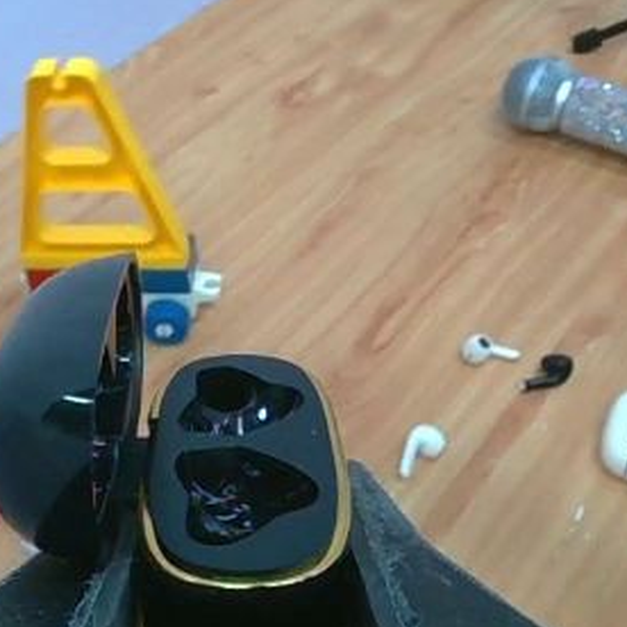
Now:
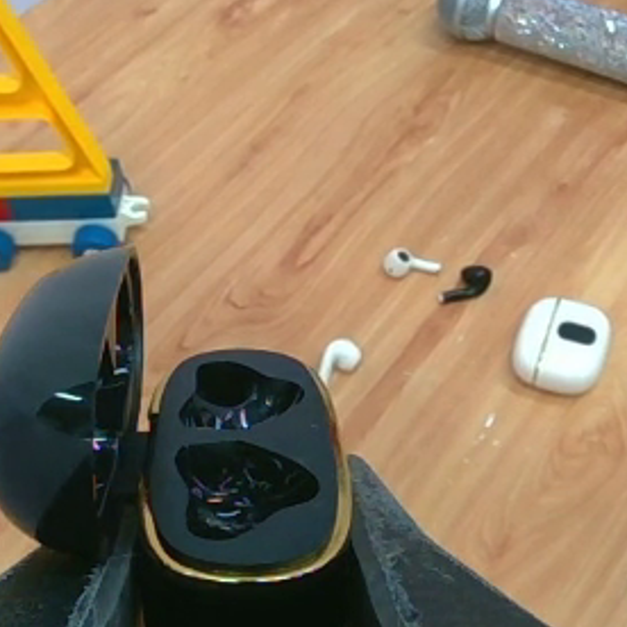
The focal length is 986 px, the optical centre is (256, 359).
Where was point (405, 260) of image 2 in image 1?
[485, 346]
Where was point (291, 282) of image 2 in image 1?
[368, 365]
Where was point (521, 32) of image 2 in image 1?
[587, 125]
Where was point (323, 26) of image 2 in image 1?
[385, 111]
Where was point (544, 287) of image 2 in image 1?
[625, 378]
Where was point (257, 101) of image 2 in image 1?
[323, 182]
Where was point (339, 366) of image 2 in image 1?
[423, 453]
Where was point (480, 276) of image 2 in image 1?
[561, 364]
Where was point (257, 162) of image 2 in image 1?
[326, 243]
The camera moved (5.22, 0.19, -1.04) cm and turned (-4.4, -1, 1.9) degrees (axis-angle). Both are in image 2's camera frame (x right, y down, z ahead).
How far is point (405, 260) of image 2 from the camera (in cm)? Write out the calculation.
Match in image 1: (485, 346)
Lens distortion: small
With the camera's turn undone = (485, 346) rotated by (4.4, 1, -1.9) degrees = (502, 262)
Shift in x = 502 - 405 = 97 px
Pixels from centre = 502 - 256 = 246 px
Depth = (focal length * move right - pixels from centre * move ahead) / shift = (986 * 5.22 - 246 * (-1.04)) / 97 = (5146.92 - (-255.84)) / 97 = 5402.76 / 97 = 55.7 cm
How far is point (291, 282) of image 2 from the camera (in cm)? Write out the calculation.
Match in image 1: (368, 365)
Lens distortion: small
With the camera's turn undone = (368, 365) rotated by (4.4, 1, -1.9) degrees = (385, 285)
Shift in x = 385 - 291 = 94 px
Pixels from centre = 385 - 256 = 129 px
Depth = (focal length * move right - pixels from centre * move ahead) / shift = (986 * 5.22 - 129 * (-1.04)) / 94 = (5146.92 - (-134.16)) / 94 = 5281.08 / 94 = 56.2 cm
